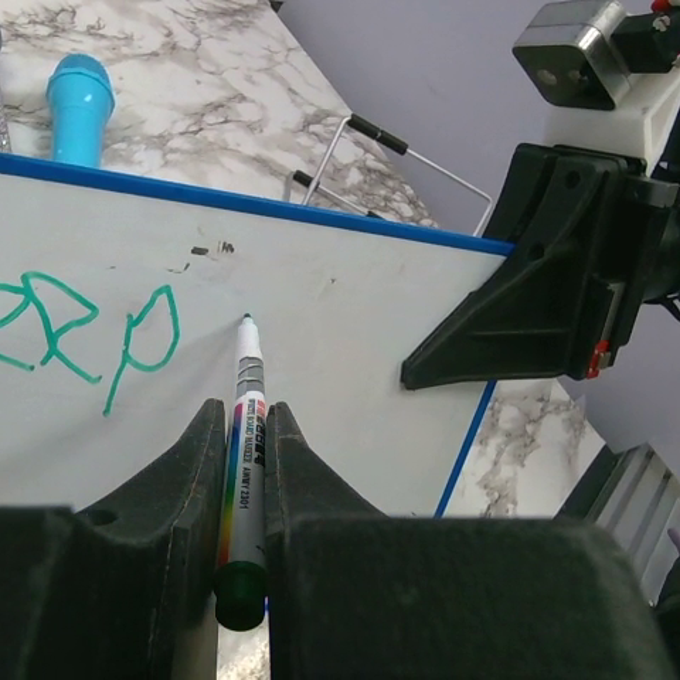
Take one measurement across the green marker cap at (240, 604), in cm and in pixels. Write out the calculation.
Real size ~ 1.1 cm
Endpoints: (240, 561), (240, 631)
Size in pixels = 631 - 561 = 70 px
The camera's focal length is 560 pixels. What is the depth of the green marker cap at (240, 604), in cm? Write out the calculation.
Distance = focal length * real size / size in pixels = 560 * 1.1 / 70 = 8.8 cm
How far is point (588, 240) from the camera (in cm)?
23.4
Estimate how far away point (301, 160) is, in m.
0.582
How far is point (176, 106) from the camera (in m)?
0.520
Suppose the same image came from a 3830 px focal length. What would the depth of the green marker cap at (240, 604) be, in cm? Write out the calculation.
Distance = focal length * real size / size in pixels = 3830 * 1.1 / 70 = 60.2 cm
